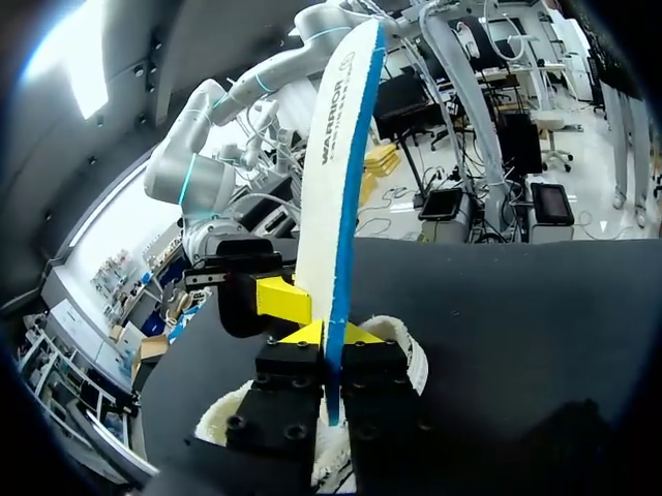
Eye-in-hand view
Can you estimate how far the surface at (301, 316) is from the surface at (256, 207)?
About 123.9 centimeters.
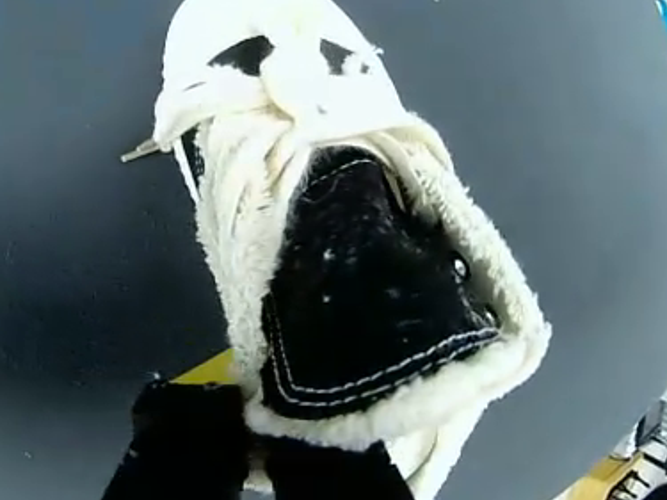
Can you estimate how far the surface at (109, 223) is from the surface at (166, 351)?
About 6.7 centimeters.
